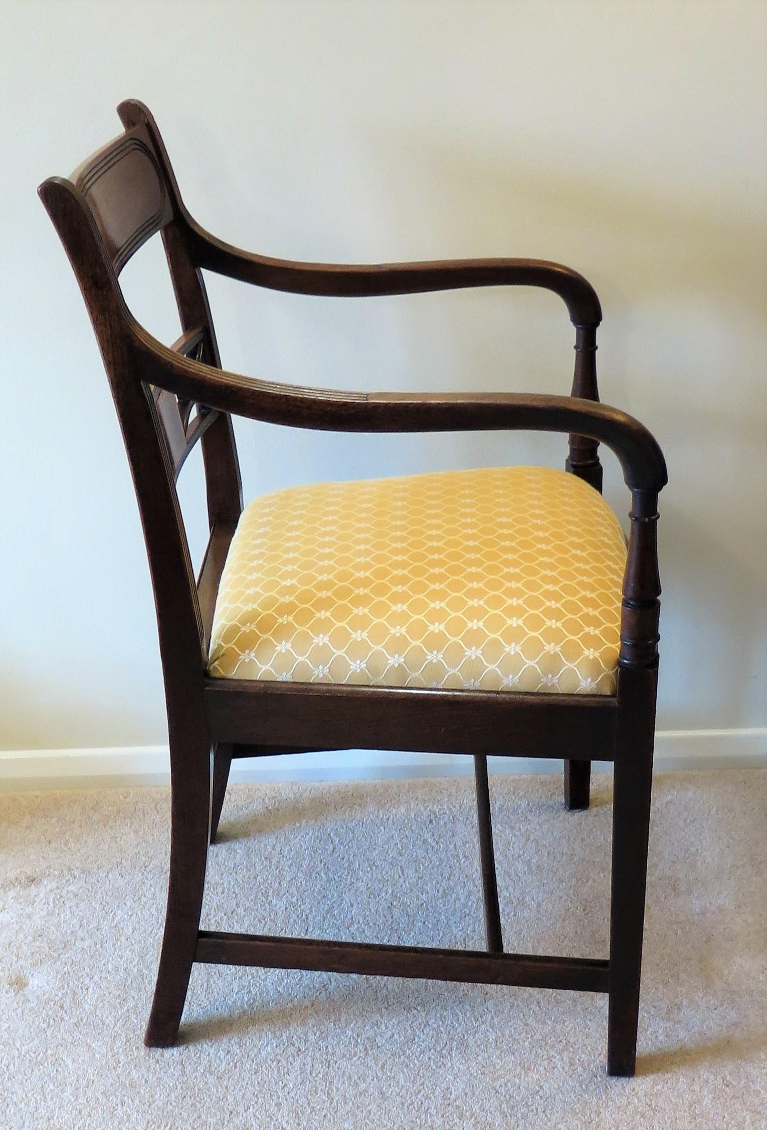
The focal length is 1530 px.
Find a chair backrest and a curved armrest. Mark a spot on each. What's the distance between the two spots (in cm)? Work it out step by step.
Chair backrest: at (144, 408), depth ≈ 148.9 cm
Curved armrest: at (400, 409), depth ≈ 145.1 cm
Offset in the image plane ≈ 25.0 cm
Depth offset = 148.9 − 145.1 = 3.8 cm
Total distance = √(offset in the image plane² + depth offset²) = √(25.0² + 3.8²) = 25.3 cm
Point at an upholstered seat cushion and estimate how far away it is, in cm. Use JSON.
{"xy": [425, 585], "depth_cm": 159.1}
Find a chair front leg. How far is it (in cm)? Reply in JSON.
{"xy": [628, 874], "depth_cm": 161.6}
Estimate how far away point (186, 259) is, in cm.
177.6
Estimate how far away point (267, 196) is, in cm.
190.1
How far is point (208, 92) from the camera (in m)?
1.845
